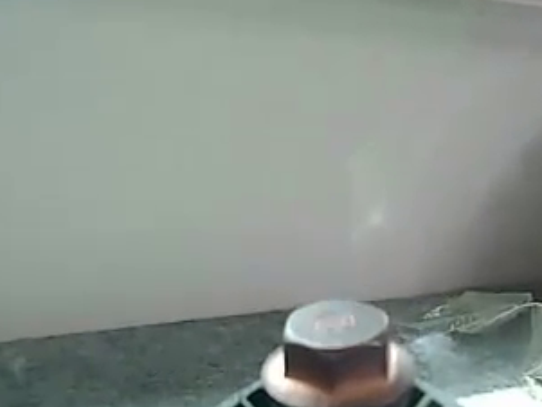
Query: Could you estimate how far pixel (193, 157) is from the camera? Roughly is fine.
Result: 52 cm
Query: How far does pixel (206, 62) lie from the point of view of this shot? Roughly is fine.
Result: 50 cm
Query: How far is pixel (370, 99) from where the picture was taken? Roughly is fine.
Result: 56 cm
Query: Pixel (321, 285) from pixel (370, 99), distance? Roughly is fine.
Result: 14 cm
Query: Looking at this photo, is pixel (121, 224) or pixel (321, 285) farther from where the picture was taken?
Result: Pixel (321, 285)
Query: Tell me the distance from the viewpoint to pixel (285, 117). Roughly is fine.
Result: 54 cm
